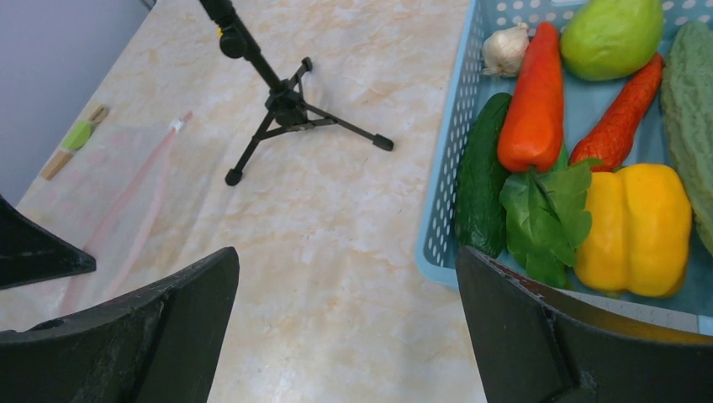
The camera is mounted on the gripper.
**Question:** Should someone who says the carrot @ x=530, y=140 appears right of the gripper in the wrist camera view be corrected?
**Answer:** no

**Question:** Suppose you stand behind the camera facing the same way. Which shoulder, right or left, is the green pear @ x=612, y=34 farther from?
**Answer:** left

